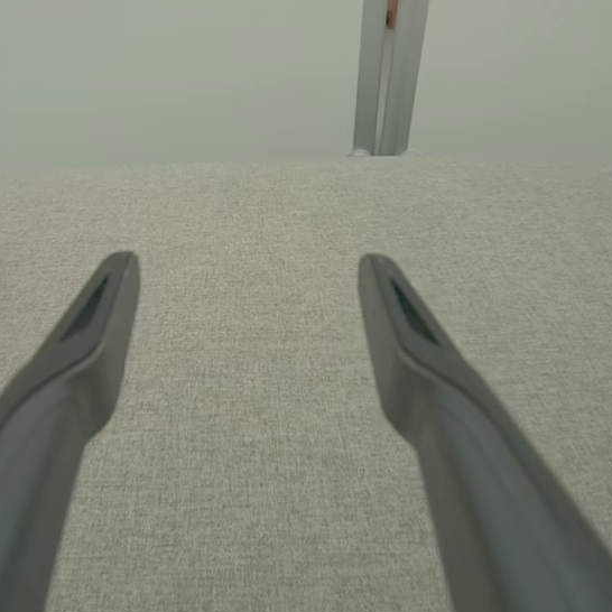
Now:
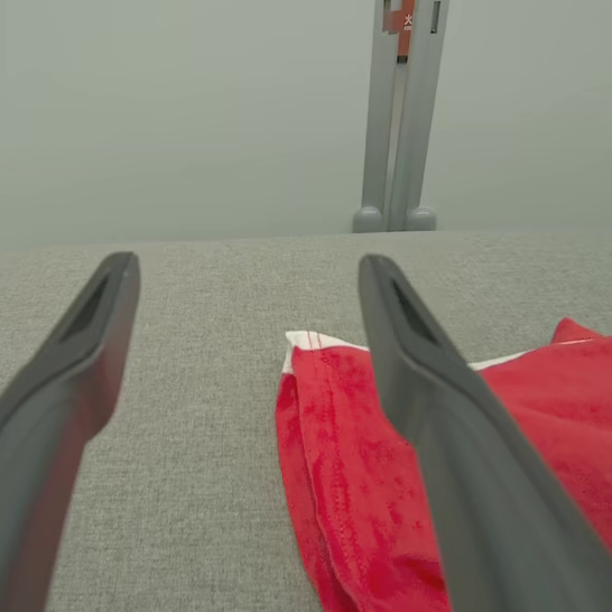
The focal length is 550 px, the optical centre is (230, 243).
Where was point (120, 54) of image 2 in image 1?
[127, 0]
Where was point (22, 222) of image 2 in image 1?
[35, 162]
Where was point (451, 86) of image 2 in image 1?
[437, 33]
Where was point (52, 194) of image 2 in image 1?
[63, 135]
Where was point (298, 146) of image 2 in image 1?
[294, 90]
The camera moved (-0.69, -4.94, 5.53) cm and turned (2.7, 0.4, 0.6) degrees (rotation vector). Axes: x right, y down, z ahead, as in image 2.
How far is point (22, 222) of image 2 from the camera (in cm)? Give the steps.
Match in image 1: (35, 162)
Lens distortion: small
Corrected for the turn = (35, 162) rotated by (-2.7, -0.4, -0.6) degrees = (31, 190)
Disparity in y = 190 - 222 = -32 px
Pixels from centre = 190 - 243 = -53 px
Depth = (focal length * move down - pixels from centre * move ahead) / disparity = (550 * (-4.94) - (-53) * 5.53) / (-32) = (-2717 - (-293.09)) / (-32) = -2423.91 / (-32) = 75.7 cm
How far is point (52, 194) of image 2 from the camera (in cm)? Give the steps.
Match in image 1: (63, 135)
Lens distortion: small
Corrected for the turn = (63, 135) rotated by (-2.7, -0.4, -0.6) degrees = (59, 163)
Disparity in y = 163 - 194 = -31 px
Pixels from centre = 163 - 243 = -80 px
Depth = (focal length * move down - pixels from centre * move ahead) / disparity = (550 * (-4.94) - (-80) * 5.53) / (-31) = (-2717 - (-442.4)) / (-31) = -2274.6 / (-31) = 73.4 cm
